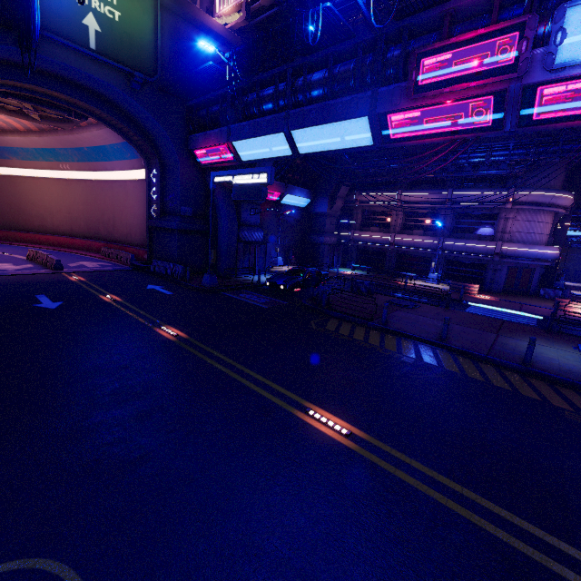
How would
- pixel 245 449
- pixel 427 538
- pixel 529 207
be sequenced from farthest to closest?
pixel 529 207, pixel 245 449, pixel 427 538

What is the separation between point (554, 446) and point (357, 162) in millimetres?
25378

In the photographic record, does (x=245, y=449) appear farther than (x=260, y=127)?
No

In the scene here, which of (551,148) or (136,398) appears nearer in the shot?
(136,398)

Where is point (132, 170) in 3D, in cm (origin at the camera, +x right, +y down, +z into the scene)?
(-1516, -1151, 2780)

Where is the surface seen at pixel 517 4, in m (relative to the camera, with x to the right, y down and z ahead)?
(7.47, -9.41, 9.55)

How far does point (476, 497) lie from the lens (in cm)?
517

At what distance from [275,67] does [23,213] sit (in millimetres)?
36075

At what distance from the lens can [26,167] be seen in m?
32.6

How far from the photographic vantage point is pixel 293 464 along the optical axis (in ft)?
18.2

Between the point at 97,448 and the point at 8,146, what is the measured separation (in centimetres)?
4100

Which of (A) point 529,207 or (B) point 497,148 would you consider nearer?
(B) point 497,148

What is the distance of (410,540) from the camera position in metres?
4.34

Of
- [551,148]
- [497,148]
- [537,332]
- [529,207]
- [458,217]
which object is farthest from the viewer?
[458,217]

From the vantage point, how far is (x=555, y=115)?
31.5 ft

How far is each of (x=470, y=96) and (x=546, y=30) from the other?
2.35m

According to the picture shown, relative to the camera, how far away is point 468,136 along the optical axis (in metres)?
11.4

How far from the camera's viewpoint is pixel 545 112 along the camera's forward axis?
31.7 feet

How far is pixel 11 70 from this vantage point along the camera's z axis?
637 inches

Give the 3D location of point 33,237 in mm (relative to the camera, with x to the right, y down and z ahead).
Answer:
(-30067, -6204, 33938)

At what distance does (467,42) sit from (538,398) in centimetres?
1183

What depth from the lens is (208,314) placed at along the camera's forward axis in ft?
46.3

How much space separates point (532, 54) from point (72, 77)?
2292 cm
